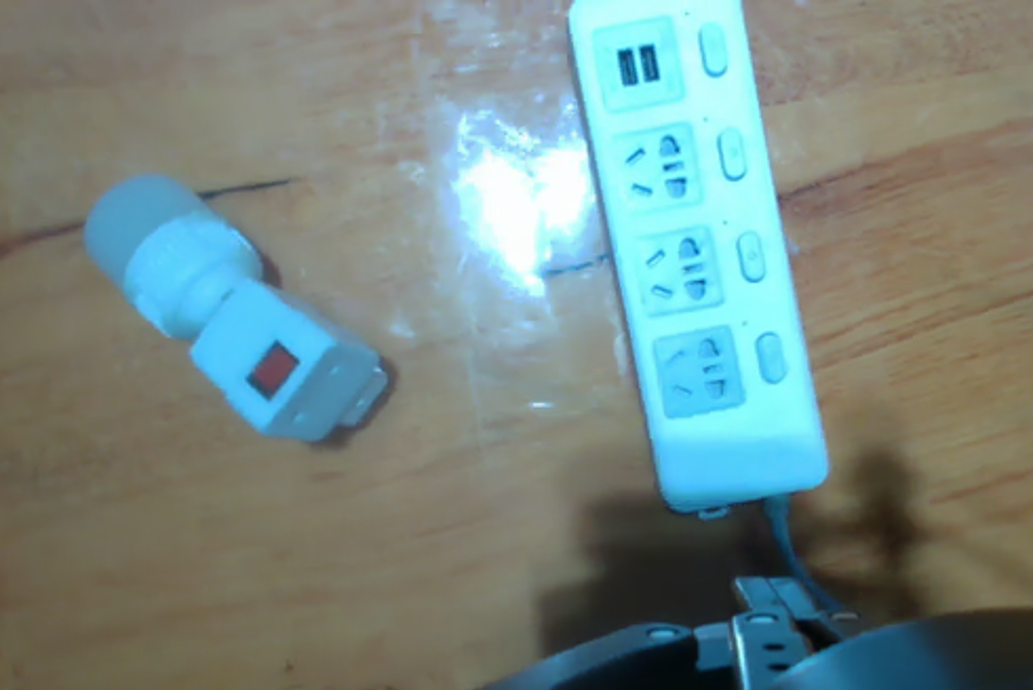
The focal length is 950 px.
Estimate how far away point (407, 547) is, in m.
0.421
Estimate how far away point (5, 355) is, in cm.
40.9
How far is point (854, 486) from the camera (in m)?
0.428
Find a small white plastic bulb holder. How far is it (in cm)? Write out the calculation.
Location: (294, 370)
Opposite edges: (100, 200), (355, 425)
Apparent size = √((355 − 100)² + (425 − 200)²) = 340 px
True size ≈ 12.8 cm
Depth = focal length × true size / apparent size = 950 × 12.8 / 340 = 35.8 cm
